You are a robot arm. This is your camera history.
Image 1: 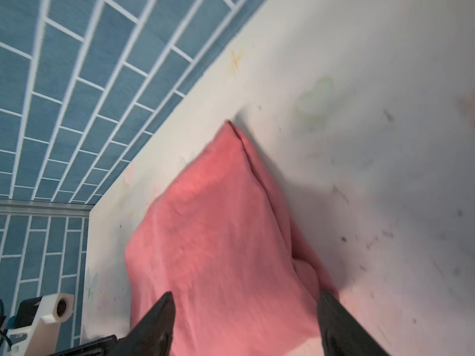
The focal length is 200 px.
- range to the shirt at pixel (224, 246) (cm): 16
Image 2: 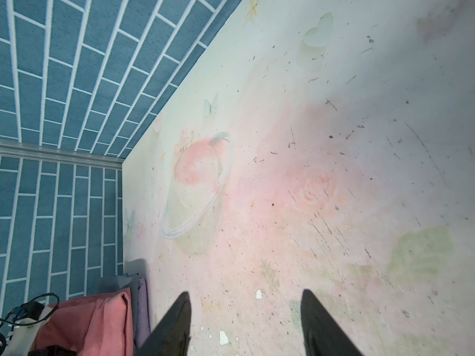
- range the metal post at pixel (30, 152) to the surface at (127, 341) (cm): 59
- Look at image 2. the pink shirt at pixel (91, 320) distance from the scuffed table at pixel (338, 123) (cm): 55
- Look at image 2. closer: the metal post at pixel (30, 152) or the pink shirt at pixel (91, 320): pink shirt
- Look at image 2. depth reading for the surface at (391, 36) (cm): 17
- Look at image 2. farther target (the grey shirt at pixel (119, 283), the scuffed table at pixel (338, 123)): grey shirt
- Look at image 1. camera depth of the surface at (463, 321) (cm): 10
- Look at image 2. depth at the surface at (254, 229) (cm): 26
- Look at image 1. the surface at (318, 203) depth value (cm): 16
